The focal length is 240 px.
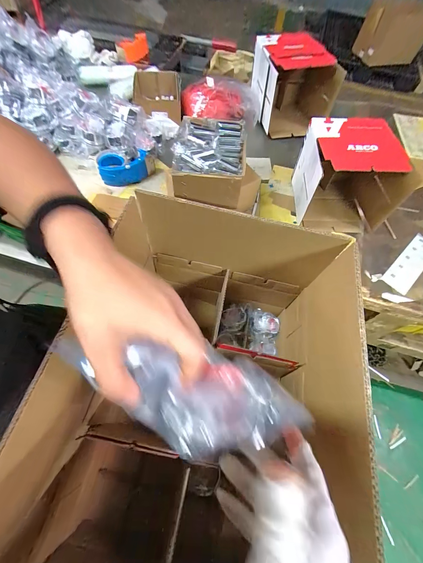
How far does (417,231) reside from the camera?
643mm

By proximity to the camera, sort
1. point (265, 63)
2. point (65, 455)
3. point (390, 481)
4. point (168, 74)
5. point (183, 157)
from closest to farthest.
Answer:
1. point (65, 455)
2. point (183, 157)
3. point (265, 63)
4. point (168, 74)
5. point (390, 481)

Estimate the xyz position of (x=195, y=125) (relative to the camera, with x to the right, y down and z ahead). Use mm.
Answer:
(-36, -352, 531)

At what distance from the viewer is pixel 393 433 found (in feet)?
3.549

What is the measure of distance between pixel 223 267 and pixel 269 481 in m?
0.423

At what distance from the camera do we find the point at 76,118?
2.206 feet

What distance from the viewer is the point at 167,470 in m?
0.537

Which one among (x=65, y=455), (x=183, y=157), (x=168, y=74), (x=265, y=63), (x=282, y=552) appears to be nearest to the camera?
(x=282, y=552)

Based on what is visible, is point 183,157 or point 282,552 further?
point 183,157

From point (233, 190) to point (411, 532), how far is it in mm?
1460

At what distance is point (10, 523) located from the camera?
10.55 inches

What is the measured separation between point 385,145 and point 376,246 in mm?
230

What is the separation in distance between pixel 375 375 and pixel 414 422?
38.7 cm

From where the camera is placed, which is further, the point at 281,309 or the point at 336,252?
the point at 281,309

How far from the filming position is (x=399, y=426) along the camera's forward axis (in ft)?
3.596

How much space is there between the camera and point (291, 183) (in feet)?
2.295

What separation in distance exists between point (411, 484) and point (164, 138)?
1.706 meters

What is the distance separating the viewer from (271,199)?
69.3 cm

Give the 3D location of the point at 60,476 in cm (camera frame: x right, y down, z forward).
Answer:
(-22.6, 29.2, 35.3)

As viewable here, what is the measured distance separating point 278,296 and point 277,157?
0.531 meters

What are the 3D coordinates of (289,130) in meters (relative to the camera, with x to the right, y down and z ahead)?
(0.263, -0.509, 0.797)

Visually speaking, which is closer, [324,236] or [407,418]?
[324,236]

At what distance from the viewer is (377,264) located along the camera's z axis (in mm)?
583
